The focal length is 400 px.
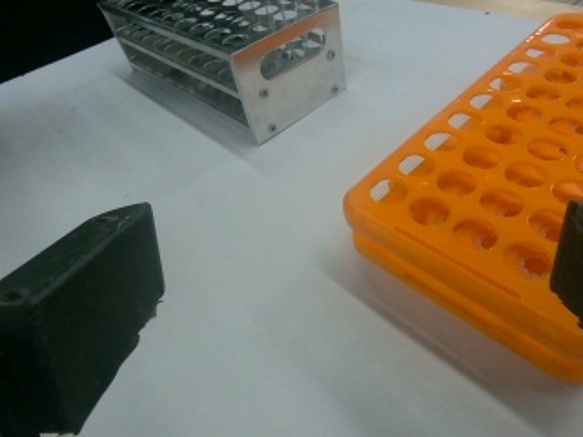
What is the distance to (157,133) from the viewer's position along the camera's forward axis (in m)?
0.36

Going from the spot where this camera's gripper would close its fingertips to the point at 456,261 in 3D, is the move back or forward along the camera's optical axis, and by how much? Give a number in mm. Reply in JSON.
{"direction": "forward", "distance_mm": 40}

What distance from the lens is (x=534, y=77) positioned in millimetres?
221

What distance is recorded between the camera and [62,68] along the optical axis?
1.665ft

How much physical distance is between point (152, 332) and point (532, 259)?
18.8 centimetres

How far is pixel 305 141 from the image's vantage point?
308 millimetres

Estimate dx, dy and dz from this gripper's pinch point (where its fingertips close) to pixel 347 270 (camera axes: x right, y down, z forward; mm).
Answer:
(12, 22, 107)

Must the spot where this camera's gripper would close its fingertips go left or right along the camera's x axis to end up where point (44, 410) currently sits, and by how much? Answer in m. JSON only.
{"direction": "left", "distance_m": 0.056}

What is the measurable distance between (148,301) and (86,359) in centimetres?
1.9

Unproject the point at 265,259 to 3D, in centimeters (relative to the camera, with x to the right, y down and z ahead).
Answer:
(-1.5, 2.4, 23.6)

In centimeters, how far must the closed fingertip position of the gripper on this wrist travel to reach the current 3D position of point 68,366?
7.3

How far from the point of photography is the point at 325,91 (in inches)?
13.13

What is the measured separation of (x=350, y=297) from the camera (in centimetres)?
20.6

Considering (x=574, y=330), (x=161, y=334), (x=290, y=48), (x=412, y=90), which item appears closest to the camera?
(x=574, y=330)

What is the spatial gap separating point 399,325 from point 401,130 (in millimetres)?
161

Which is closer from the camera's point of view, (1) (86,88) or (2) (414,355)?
(2) (414,355)

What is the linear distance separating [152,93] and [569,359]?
411 millimetres

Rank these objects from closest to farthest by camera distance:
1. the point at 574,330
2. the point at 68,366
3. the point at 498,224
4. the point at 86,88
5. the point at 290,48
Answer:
the point at 68,366 < the point at 574,330 < the point at 498,224 < the point at 290,48 < the point at 86,88

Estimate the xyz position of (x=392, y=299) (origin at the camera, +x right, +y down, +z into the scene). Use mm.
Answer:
(52, 42, 200)

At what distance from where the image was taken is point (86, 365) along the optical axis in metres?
0.07

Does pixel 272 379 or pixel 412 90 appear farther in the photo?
pixel 412 90

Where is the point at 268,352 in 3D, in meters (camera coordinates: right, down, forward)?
(-0.011, 0.065, 0.195)

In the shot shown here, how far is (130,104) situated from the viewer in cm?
40.7

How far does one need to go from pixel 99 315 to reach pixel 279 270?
0.525ft

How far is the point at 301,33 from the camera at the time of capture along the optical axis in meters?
0.29

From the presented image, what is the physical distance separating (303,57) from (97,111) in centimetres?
22.8

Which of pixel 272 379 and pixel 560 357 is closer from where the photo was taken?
pixel 560 357
